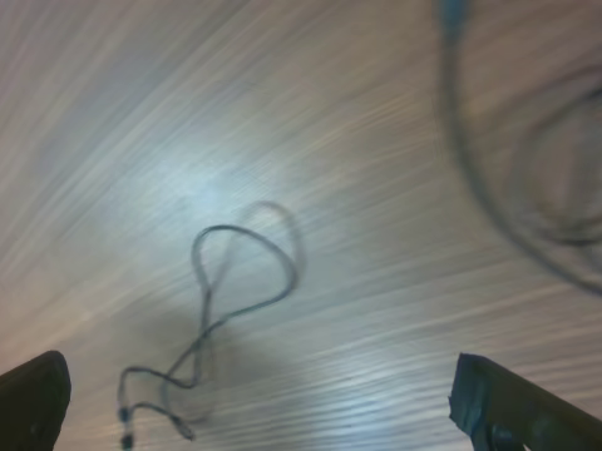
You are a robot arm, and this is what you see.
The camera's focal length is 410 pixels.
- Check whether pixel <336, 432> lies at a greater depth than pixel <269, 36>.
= yes
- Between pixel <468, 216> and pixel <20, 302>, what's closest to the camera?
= pixel <468, 216>
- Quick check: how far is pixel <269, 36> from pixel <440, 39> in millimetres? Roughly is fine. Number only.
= 118
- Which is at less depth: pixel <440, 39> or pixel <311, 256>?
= pixel <440, 39>
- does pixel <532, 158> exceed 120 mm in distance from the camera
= yes
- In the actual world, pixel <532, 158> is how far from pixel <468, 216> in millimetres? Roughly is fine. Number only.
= 50
